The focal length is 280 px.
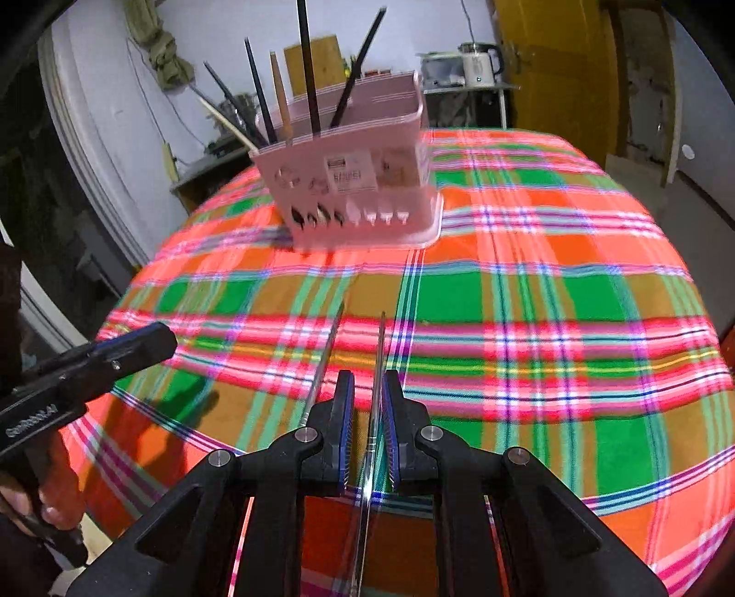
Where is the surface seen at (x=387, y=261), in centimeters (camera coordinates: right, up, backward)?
(1.8, 3.9, -22.9)

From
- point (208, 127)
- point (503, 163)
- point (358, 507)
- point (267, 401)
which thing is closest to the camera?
point (358, 507)

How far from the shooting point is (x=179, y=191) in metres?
1.194

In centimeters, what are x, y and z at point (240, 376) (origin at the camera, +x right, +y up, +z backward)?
(-9.1, -4.9, -18.8)

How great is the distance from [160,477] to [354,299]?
0.679 ft

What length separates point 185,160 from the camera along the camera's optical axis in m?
1.241

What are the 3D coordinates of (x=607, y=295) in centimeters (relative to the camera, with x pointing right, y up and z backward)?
(17.2, 0.9, -14.5)

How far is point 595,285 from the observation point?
154 millimetres

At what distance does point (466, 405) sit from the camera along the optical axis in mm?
137

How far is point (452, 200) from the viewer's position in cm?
26.8

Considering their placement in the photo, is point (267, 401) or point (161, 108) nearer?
point (267, 401)

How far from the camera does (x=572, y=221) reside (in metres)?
0.201

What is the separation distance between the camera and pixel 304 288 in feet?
0.758

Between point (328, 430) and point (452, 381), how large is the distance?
0.089m

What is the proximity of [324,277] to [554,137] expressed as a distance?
547 mm

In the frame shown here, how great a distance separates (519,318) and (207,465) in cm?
17.7

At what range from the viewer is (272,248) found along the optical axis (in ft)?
0.947

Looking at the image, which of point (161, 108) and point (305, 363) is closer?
point (305, 363)

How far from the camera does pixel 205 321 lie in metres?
0.239

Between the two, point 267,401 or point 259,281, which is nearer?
point 267,401

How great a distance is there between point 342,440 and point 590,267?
211 millimetres

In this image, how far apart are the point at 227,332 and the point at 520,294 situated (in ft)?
0.758

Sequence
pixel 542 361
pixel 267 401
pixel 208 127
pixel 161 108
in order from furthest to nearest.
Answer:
1. pixel 208 127
2. pixel 161 108
3. pixel 267 401
4. pixel 542 361
